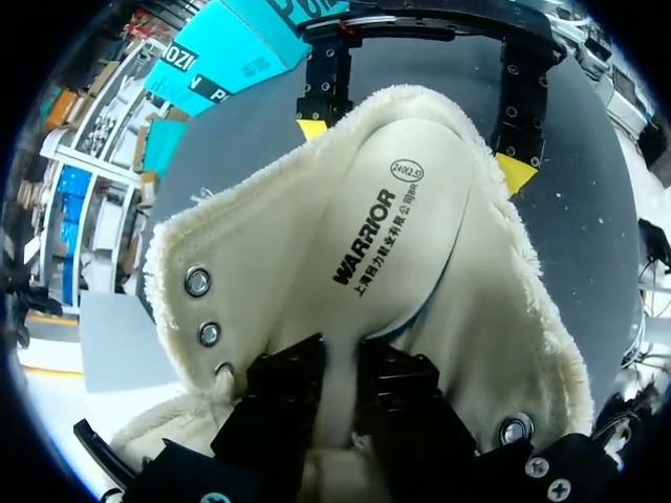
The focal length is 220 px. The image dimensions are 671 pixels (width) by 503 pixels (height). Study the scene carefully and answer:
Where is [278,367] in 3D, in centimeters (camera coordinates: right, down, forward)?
(-2.3, 4.0, 7.2)

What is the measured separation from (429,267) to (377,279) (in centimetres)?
2.4

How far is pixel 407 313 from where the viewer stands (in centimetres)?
9.4

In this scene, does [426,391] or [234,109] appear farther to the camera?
[234,109]

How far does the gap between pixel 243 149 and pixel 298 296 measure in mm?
191

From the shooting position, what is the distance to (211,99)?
0.845ft

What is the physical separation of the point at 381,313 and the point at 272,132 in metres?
0.197

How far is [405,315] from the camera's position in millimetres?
94

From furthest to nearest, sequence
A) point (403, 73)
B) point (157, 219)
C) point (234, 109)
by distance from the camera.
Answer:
point (157, 219) > point (234, 109) > point (403, 73)

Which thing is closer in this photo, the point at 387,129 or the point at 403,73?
the point at 387,129

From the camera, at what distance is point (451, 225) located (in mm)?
93

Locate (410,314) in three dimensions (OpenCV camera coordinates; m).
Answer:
(0.031, 0.026, 0.094)

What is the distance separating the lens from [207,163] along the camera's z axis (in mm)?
235

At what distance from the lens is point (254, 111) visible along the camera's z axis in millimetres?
214

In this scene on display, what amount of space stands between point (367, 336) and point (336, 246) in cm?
4.4

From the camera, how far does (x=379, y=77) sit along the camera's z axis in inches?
5.90

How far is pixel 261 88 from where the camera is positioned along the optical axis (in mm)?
224

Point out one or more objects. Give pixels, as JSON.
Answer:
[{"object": "insole", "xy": [388, 241]}, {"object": "shoe", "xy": [211, 253]}]
